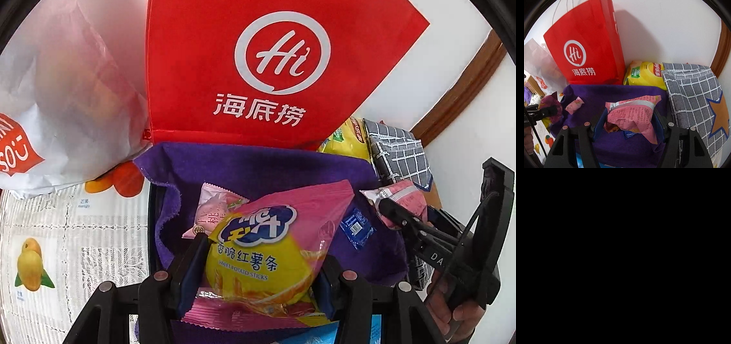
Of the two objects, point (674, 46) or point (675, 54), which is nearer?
point (674, 46)

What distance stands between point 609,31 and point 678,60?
0.901 feet

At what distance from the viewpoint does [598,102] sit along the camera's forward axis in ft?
0.764

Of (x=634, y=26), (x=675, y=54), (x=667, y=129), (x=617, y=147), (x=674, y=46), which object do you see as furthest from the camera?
(x=675, y=54)

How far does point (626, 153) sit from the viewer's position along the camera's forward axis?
0.136 m

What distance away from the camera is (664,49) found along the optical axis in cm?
24.3

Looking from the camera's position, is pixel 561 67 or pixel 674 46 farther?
pixel 674 46

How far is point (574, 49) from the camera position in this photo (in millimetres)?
149

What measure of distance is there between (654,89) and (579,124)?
9.68 inches

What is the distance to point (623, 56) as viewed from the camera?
0.928ft

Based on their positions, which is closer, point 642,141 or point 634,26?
point 642,141

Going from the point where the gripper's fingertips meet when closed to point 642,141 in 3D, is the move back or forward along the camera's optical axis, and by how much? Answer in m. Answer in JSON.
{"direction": "forward", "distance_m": 0.021}

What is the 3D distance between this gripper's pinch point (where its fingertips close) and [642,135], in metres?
0.084

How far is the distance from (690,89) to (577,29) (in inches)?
13.32

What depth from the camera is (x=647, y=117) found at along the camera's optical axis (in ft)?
0.262

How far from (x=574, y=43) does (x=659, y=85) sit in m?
0.260

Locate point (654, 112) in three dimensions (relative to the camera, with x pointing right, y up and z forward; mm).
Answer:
(32, -30, 93)

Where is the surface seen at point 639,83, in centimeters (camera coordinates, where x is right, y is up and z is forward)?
(3.1, 1.3, 23.3)

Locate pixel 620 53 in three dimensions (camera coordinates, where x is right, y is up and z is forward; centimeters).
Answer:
(-2.6, 10.8, 23.2)

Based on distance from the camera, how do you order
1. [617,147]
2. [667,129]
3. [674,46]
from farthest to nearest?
[674,46]
[617,147]
[667,129]

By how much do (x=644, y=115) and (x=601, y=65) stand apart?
0.160 metres

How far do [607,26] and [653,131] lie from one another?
18.6 cm

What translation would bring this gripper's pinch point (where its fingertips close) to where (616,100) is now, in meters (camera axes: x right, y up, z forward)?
(-0.039, 0.000, 0.102)

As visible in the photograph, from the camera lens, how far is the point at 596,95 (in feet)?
0.813

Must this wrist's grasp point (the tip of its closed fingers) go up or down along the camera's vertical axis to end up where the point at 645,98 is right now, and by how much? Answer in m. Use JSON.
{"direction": "up", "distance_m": 0.022}

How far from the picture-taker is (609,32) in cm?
12.9

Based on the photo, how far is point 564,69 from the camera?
0.675 ft
